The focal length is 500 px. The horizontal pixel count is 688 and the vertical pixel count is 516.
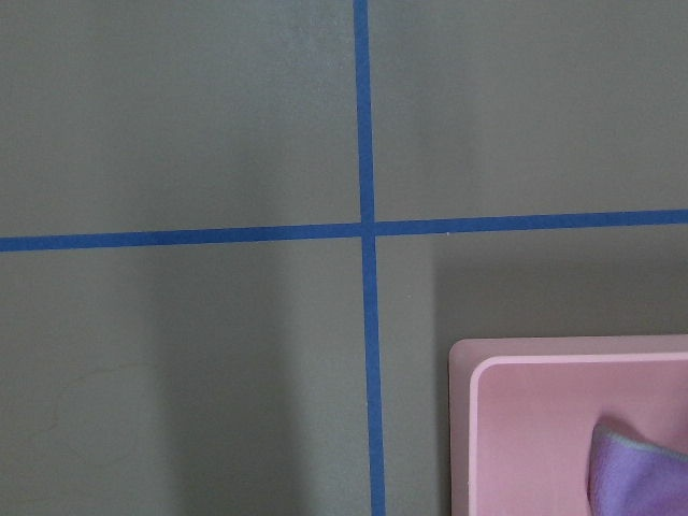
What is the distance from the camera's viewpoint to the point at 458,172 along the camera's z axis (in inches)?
13.98

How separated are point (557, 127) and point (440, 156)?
0.09 metres

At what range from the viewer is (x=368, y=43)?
0.36m

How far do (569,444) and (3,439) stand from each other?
0.41 metres

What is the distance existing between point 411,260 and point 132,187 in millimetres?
207

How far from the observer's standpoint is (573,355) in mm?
253

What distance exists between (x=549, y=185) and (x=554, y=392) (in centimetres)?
14.8

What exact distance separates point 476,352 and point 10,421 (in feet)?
1.10

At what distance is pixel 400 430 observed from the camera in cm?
35.7

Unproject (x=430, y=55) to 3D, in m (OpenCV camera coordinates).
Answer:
(0.061, -0.144, 0.355)

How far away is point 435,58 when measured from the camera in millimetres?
355

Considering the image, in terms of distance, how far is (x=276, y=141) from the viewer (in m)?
0.36

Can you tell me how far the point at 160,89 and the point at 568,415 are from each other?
37.3cm

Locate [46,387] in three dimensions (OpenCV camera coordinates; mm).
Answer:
(-217, 95, 360)

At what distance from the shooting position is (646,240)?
1.160ft

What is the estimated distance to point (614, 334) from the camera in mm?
355

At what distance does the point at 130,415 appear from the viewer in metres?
0.36

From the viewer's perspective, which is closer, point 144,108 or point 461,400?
point 461,400

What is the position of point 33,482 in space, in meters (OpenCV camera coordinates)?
(-0.227, 0.165, 0.361)

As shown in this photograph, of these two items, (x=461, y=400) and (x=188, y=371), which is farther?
(x=188, y=371)
